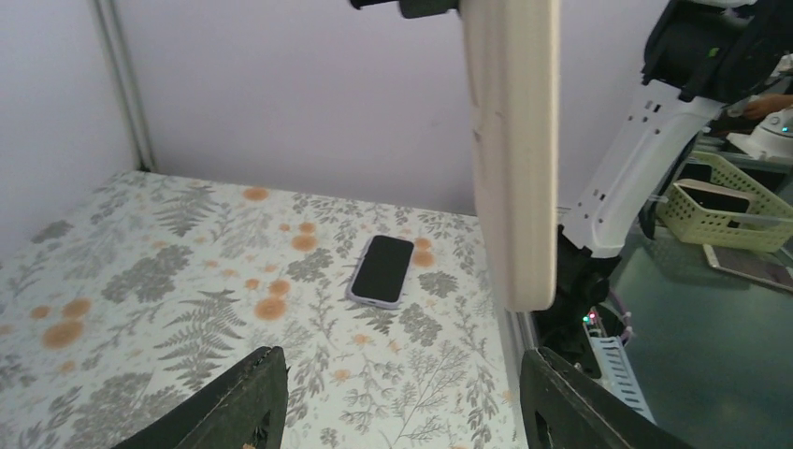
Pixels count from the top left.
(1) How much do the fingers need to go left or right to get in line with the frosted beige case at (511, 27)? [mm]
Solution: 20 mm right.
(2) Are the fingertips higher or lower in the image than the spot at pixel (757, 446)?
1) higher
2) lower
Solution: 1
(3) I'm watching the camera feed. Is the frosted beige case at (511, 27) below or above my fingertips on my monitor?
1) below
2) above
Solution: 2
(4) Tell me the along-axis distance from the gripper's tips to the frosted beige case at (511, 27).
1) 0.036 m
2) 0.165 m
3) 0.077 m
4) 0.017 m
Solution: 4
